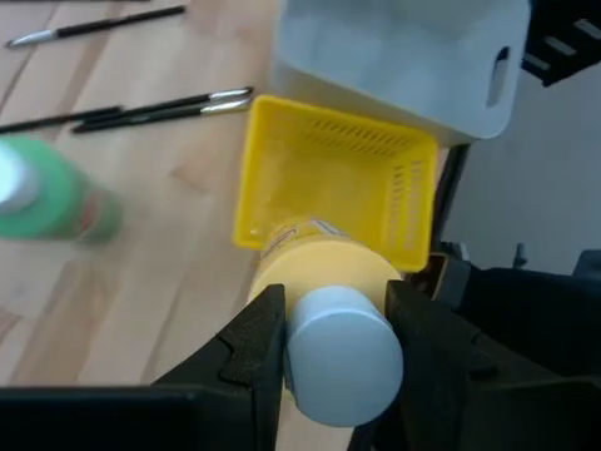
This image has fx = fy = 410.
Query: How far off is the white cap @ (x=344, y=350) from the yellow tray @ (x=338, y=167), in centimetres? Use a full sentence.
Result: In the real scene, the yellow tray @ (x=338, y=167) and the white cap @ (x=344, y=350) are separated by 29.0 centimetres, point to point.
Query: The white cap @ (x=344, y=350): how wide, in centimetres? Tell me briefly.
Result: The width of the white cap @ (x=344, y=350) is 2.4 centimetres.
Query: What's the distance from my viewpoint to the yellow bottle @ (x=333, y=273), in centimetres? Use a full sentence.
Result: The estimated depth of the yellow bottle @ (x=333, y=273) from the camera is 11.3 centimetres.
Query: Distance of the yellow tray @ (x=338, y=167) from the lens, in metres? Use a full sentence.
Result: In this image, the depth of the yellow tray @ (x=338, y=167) is roughly 0.363 metres.
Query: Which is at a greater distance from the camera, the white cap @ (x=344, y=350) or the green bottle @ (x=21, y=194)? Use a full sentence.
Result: Depth comparison of the white cap @ (x=344, y=350) and the green bottle @ (x=21, y=194): the farther is the green bottle.
